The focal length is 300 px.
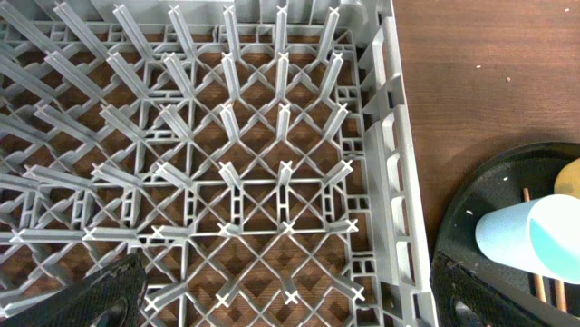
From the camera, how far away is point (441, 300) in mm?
89

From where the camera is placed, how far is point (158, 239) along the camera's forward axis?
1.008ft

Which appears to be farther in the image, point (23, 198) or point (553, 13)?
point (553, 13)

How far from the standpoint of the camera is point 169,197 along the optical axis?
1.044ft

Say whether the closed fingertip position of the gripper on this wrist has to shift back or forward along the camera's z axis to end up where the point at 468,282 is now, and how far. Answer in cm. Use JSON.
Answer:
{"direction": "back", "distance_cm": 2.0}

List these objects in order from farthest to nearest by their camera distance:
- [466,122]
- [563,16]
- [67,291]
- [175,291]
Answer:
[563,16] > [466,122] > [175,291] > [67,291]

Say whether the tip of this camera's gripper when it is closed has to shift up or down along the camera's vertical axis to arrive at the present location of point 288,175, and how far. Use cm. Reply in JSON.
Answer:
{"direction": "up", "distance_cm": 2.3}

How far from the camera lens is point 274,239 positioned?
315 millimetres

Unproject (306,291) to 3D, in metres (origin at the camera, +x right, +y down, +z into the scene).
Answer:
(0.017, 0.134, 0.311)

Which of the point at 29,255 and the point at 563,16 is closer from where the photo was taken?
the point at 29,255

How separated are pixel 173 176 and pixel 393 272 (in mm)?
225

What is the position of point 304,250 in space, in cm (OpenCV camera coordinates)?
(1.4, 9.2, 31.8)

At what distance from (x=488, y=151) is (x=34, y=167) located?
1.590 feet

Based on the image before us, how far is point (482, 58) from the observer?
41.0cm

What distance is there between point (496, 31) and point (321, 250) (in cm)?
40.5

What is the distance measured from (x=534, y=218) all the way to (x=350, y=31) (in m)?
0.299

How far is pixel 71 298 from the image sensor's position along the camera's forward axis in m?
0.065

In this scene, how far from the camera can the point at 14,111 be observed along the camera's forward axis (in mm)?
329

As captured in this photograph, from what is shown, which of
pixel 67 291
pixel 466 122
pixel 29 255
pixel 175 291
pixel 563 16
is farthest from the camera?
pixel 563 16

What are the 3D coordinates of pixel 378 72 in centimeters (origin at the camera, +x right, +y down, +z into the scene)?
(9.3, -9.8, 31.3)

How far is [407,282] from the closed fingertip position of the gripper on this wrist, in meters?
0.205

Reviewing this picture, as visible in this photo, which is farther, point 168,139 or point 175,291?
point 168,139

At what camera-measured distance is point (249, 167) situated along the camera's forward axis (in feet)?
1.089

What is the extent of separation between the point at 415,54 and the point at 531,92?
168mm

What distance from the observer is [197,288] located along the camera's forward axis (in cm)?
30.6

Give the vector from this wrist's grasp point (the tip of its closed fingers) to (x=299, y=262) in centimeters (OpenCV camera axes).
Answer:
(1.0, 7.1, 22.2)

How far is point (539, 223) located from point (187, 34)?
0.434 meters
